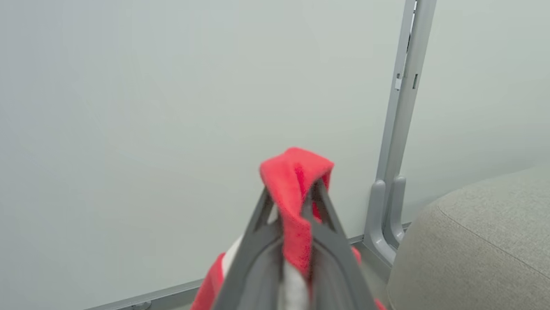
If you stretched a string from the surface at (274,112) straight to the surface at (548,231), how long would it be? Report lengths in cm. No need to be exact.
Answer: 47 centimeters.
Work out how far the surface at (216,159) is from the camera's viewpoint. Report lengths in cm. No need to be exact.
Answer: 63 centimeters.
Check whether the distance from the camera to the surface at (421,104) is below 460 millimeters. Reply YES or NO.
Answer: NO.
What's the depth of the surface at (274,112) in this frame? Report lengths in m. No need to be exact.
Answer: 0.64 meters.
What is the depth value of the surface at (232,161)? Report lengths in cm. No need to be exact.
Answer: 64 centimeters.
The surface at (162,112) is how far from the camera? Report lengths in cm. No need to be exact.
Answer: 55 centimeters.
